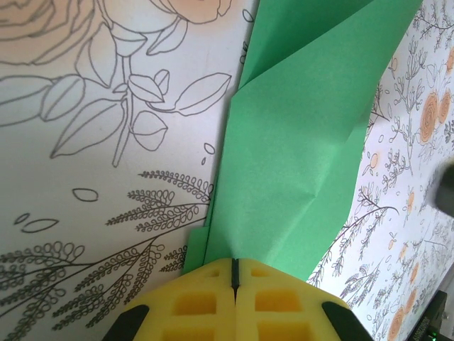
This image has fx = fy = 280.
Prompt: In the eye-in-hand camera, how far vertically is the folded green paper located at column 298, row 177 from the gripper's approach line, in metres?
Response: 0.028 metres up

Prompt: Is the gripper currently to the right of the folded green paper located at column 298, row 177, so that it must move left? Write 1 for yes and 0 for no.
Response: 0

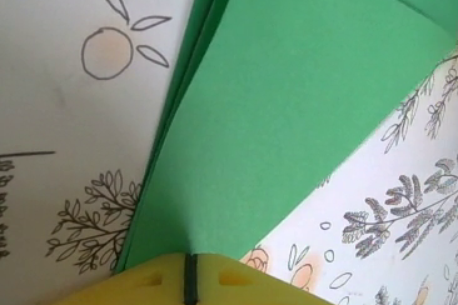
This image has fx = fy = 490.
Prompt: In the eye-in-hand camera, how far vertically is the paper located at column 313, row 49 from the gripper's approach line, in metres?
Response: 0.037 metres up

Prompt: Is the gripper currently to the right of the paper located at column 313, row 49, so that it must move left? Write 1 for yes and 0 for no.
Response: 0

